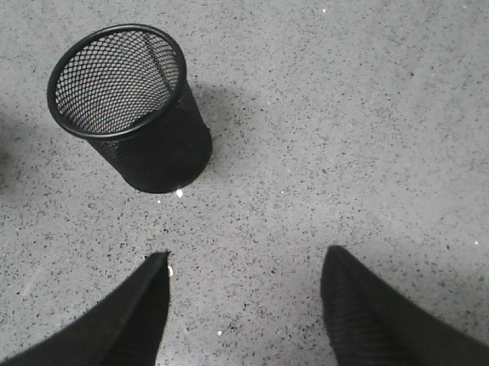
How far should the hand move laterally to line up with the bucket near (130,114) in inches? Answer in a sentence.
In the left-right direction, the bucket near (130,114) is displaced from the claw by 3.9 inches to the left.
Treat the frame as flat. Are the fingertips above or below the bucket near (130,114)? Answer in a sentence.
In the frame, the fingertips are below the bucket near (130,114).
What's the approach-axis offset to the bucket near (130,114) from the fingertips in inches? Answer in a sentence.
The gripper's remaining advance to be level with the bucket near (130,114) is 8.8 inches.
